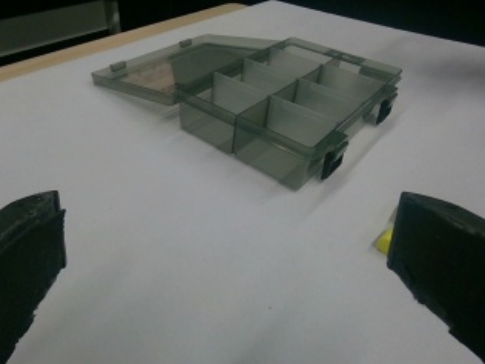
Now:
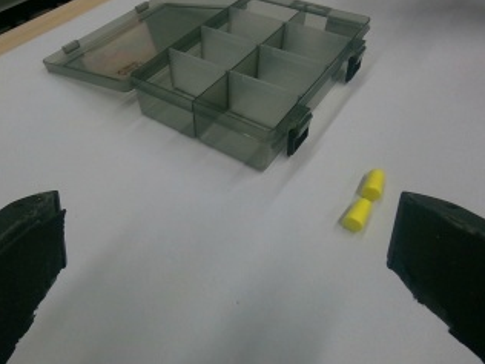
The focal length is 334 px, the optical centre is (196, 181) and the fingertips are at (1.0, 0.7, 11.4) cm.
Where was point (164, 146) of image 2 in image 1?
[200, 159]
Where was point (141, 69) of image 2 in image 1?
[188, 86]
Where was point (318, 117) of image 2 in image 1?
[351, 149]
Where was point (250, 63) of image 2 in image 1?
[289, 94]
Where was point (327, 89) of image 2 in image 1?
[359, 128]
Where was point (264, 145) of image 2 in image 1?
[303, 162]
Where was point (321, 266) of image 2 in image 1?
[354, 283]
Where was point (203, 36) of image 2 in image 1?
[244, 67]
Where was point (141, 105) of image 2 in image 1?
[182, 120]
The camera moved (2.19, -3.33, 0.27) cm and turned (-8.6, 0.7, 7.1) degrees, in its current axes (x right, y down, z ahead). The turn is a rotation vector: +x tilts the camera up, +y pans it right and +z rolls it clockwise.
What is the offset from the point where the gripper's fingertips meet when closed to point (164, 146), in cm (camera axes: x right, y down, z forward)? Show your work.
Same point in image 1: (200, 159)
Lens distortion: small
With the camera's turn undone = (200, 159) rotated by (8.6, -0.7, -7.1) degrees = (190, 108)
Shift in y = 108 − 146 = -38 px
Pixels from centre = 108 − 181 = -73 px
Depth = (focal length × move down − pixels from centre × move ahead) / shift = (334 × (-3.33) − (-73) × 0.27) / (-38) = (-1112.22 − (-19.71)) / (-38) = -1092.51 / (-38) = 28.8 cm
Right of the camera = (x − centre x) × depth / focal length = (164 − 196) × 28.8 / 334 = -2.8 cm
Down from the camera = (y − centre y) × depth / focal length = (146 − 181) × 28.8 / 334 = -3.0 cm
From the fingertips = (right, down, depth) − fingertips = (-2.8, -3.0, 28.8) − (1.0, 0.7, 11.4) = (-3.8, -3.7, 17.4) cm
Would the fingertips close on that exact spot? no
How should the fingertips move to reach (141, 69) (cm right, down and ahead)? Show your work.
Same point in image 1: (188, 86)
Lens distortion: small
With the camera's turn undone = (188, 86) rotated by (8.6, -0.7, -7.1) degrees = (168, 31)
Shift in y = 31 − 69 = -38 px
Pixels from centre = 31 − 181 = -150 px
Depth = (focal length × move down − pixels from centre × move ahead) / shift = (334 × (-3.33) − (-150) × 0.27) / (-38) = (-1112.22 − (-40.5)) / (-38) = -1071.72 / (-38) = 28.2 cm
Right of the camera = (x − centre x) × depth / focal length = (141 − 196) × 28.2 / 334 = -4.6 cm
Down from the camera = (y − centre y) × depth / focal length = (69 − 181) × 28.2 / 334 = -9.5 cm
From the fingertips = (right, down, depth) − fingertips = (-4.6, -9.5, 28.2) − (1.0, 0.7, 11.4) = (-5.6, -10.2, 16.8) cm
Would the fingertips close on that exact spot? no
